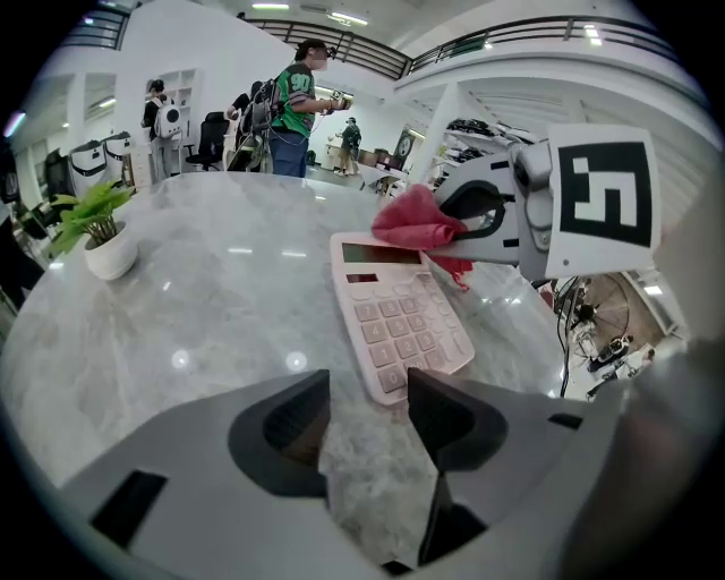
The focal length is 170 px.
the cloth depth (from camera) (cm)	15
nearest to cam (the spot at (492,337)|the spot at (314,305))	spot at (314,305)
